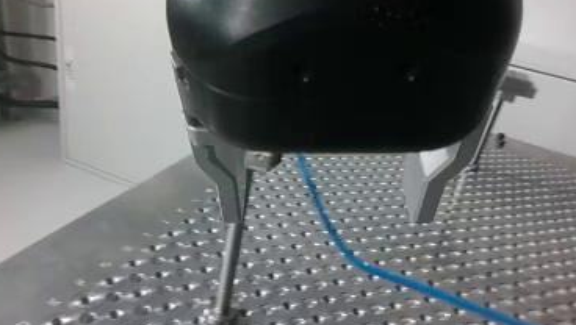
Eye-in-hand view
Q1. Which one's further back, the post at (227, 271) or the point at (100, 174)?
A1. The point at (100, 174) is deeper.

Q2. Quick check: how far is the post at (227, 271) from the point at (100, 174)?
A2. Somewhere around 158.7 centimetres.

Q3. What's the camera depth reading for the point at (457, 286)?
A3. 34.3 centimetres from the camera.

